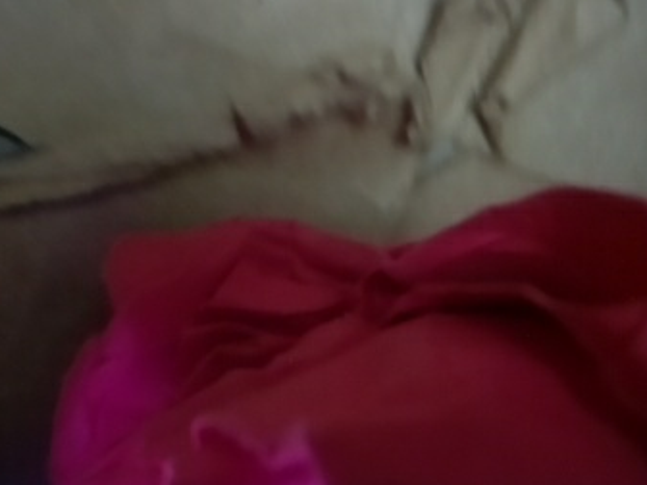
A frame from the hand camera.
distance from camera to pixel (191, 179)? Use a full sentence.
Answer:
From where the picture was taken, pixel (191, 179) is about 7.5 cm away.
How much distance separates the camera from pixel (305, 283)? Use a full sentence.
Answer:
In this image, the depth of pixel (305, 283) is roughly 6.7 cm.
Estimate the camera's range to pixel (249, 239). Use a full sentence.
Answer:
Looking through the camera, pixel (249, 239) is about 6.7 cm away.
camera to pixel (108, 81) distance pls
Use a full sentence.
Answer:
Pixel (108, 81) is at a depth of 7.1 cm.
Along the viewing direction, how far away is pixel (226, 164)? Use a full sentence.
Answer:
The estimated depth of pixel (226, 164) from the camera is 7.5 cm.
